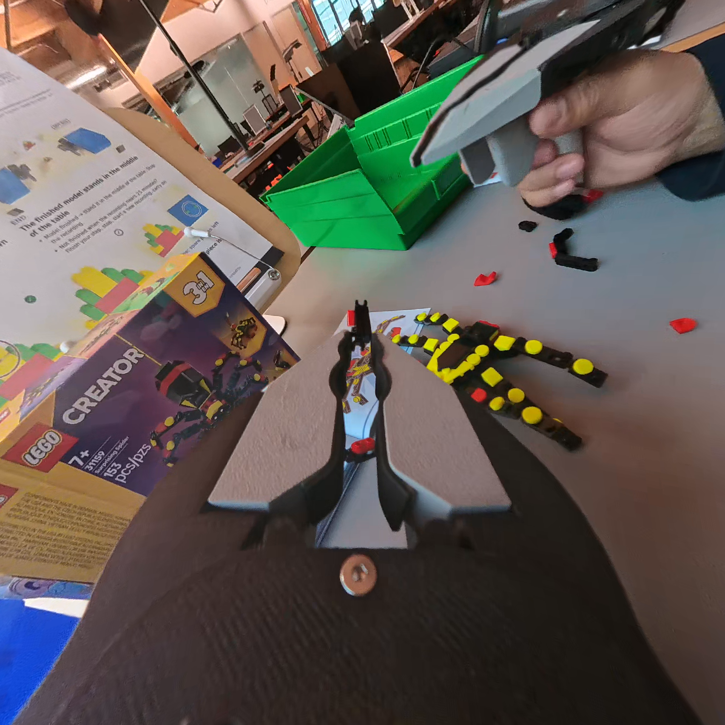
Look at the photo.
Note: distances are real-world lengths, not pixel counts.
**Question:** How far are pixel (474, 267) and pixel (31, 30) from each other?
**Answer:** Approximately 722cm

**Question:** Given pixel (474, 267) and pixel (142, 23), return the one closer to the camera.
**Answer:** Pixel (474, 267)

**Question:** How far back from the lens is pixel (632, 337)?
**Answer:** Approximately 17cm

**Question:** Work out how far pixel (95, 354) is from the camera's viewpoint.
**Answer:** Approximately 17cm

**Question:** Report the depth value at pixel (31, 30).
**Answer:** Approximately 400cm

